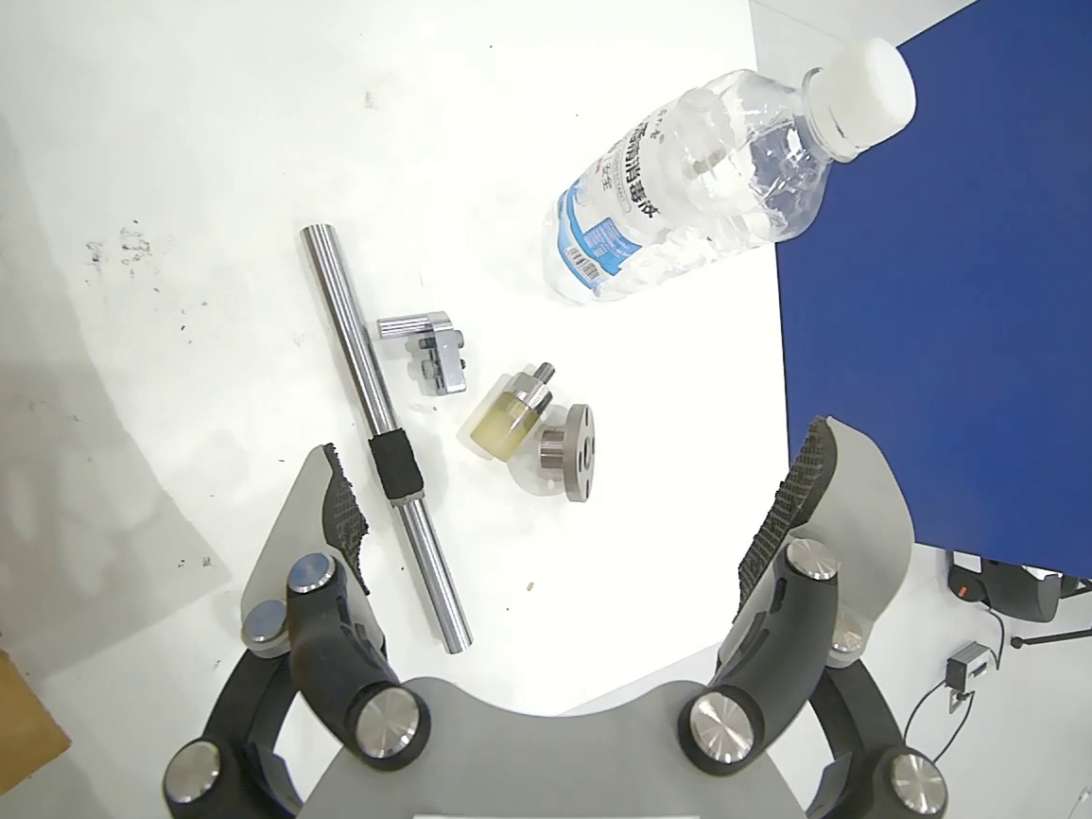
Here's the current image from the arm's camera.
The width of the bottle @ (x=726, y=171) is 6.1 cm.
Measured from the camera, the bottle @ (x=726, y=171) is 16.0 cm away.
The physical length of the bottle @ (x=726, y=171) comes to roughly 16.0 cm.
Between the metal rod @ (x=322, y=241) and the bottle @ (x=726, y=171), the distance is 18.3 cm.
